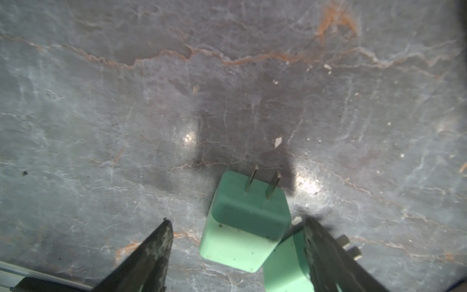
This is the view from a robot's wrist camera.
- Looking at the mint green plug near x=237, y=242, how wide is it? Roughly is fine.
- Maybe 0.04 m.
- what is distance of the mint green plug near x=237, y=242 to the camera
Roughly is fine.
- Roughly 0.09 m from the viewpoint.
